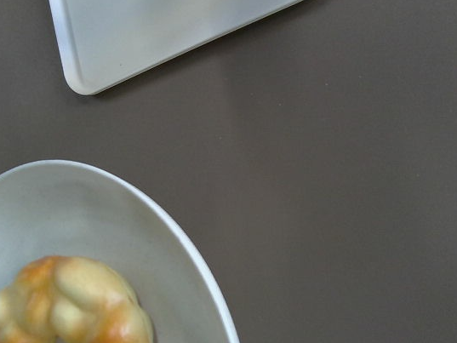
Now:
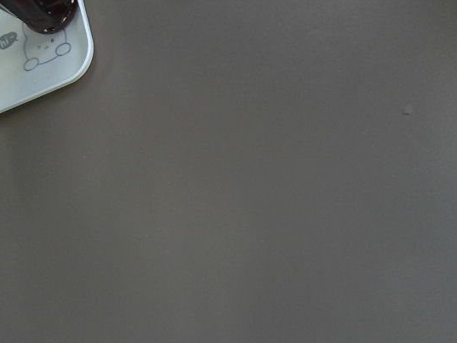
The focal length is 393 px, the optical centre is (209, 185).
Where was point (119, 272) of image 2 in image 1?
[372, 220]
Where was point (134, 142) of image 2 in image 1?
[396, 64]
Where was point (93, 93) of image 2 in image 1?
[338, 8]
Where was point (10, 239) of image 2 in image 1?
[225, 182]
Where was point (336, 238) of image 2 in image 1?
out of view
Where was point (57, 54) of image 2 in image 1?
out of view
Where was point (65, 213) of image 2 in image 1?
[298, 151]
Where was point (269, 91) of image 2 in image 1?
out of view
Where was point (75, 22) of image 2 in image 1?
out of view
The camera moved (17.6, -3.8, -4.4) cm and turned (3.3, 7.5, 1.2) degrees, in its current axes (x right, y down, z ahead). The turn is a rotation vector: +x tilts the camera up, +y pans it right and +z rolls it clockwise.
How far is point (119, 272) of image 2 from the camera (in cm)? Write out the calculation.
Match in image 1: (372, 220)
Lens distortion: small
Without the rotation = (372, 220) rotated by (-3.3, -7.5, -1.2) degrees = (316, 238)
Disparity in x = 316 - 119 = 197 px
Pixels from centre = 316 - 209 = 107 px
Depth = (focal length * move right - pixels from centre * move ahead) / disparity = (393 * 17.6 - 107 * (-4.4)) / 197 = (6916.8 - (-470.8)) / 197 = 7387.6 / 197 = 37.5 cm
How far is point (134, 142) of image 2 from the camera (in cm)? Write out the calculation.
Match in image 1: (396, 64)
Lens distortion: small
Without the rotation = (396, 64) rotated by (-3.3, -7.5, -1.2) degrees = (332, 91)
Disparity in x = 332 - 134 = 198 px
Pixels from centre = 332 - 209 = 123 px
Depth = (focal length * move right - pixels from centre * move ahead) / disparity = (393 * 17.6 - 123 * (-4.4)) / 198 = (6916.8 - (-541.2)) / 198 = 7458 / 198 = 37.7 cm
